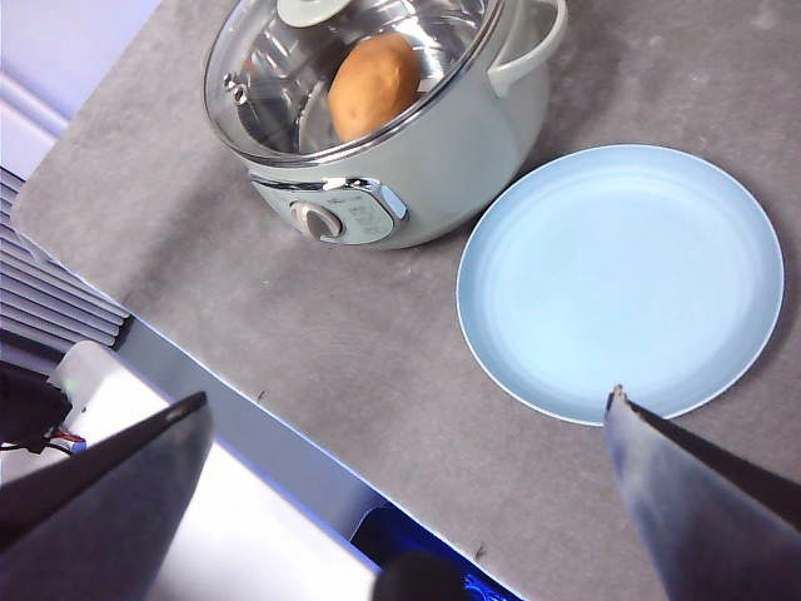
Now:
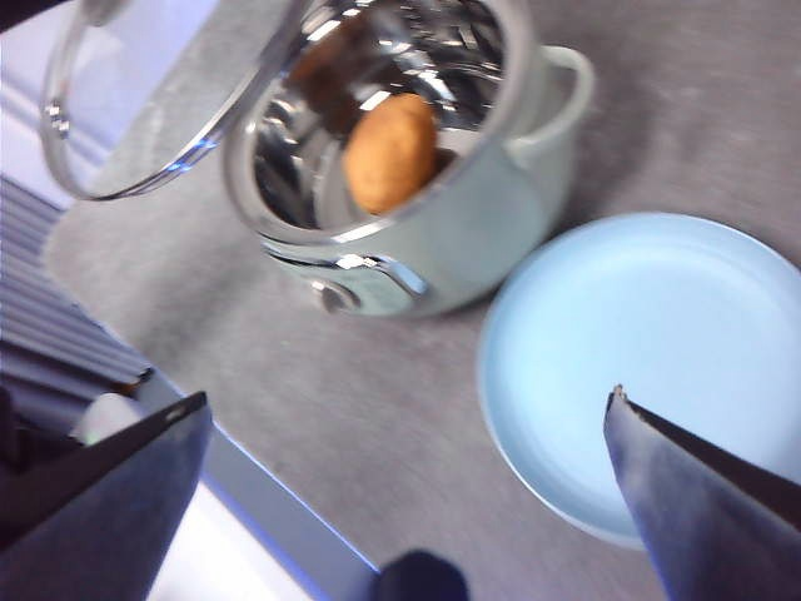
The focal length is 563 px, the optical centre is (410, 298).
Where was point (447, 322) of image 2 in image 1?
[426, 255]
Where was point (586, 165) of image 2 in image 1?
[557, 108]
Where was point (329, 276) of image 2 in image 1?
[314, 199]
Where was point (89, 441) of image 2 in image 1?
[68, 389]
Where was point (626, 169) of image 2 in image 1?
[594, 111]
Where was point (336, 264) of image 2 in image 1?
[320, 187]
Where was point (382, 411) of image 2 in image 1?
[363, 339]
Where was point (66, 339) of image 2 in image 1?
[29, 314]
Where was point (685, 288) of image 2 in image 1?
[647, 213]
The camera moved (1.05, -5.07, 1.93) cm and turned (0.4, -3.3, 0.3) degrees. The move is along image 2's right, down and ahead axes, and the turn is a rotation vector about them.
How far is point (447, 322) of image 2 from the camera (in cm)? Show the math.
Same point in image 1: (426, 255)
Lens distortion: small
Without the rotation = (426, 255) rotated by (-0.4, 3.3, -0.3) degrees = (458, 259)
Shift in y = 259 − 322 = -63 px
Pixels from centre = 259 − 298 = -39 px
Depth = (focal length × move down − pixels from centre × move ahead) / shift = (563 × (-5.07) − (-39) × 1.93) / (-63) = (-2854.41 − (-75.27)) / (-63) = -2779.14 / (-63) = 44.1 cm
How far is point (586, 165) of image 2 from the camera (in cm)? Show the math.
Same point in image 1: (557, 108)
Lens distortion: small
Without the rotation = (557, 108) rotated by (-0.4, 3.3, -0.3) degrees = (591, 108)
Shift in y = 108 − 165 = -57 px
Pixels from centre = 108 − 298 = -190 px
Depth = (focal length × move down − pixels from centre × move ahead) / shift = (563 × (-5.07) − (-190) × 1.93) / (-57) = (-2854.41 − (-366.7)) / (-57) = -2487.71 / (-57) = 43.6 cm
